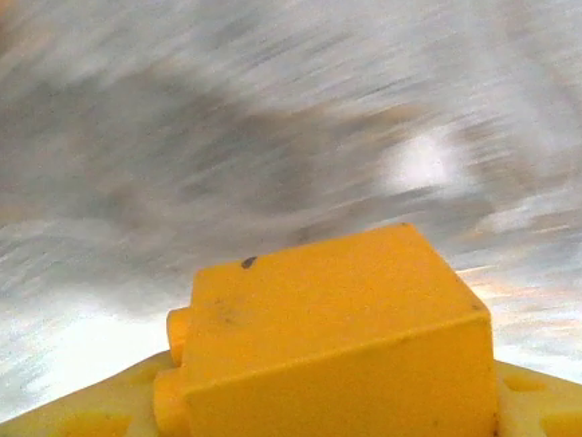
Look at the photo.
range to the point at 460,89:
4.7 in
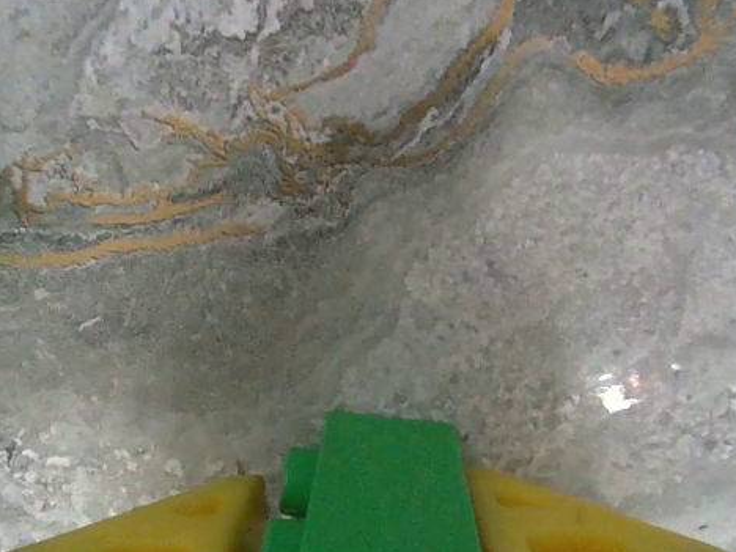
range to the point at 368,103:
3.2 in
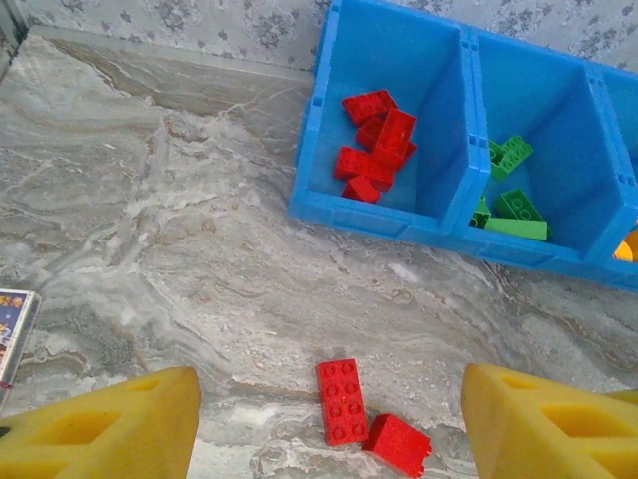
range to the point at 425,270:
16.1 in
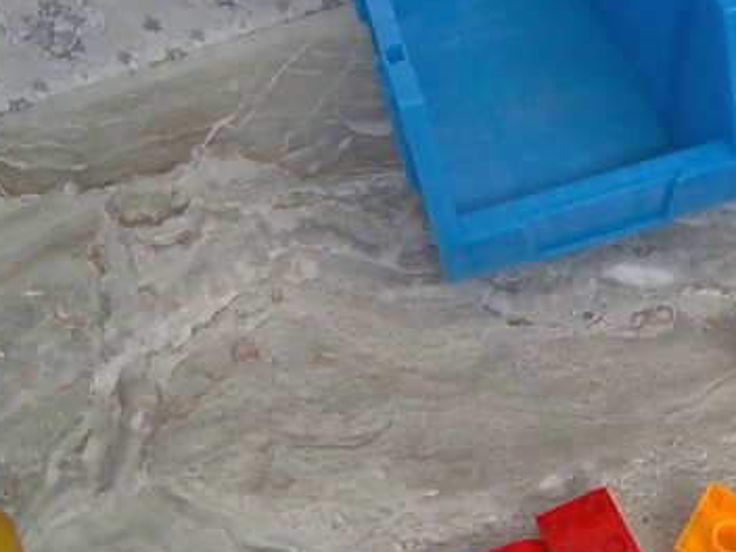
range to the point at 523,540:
12.8 in
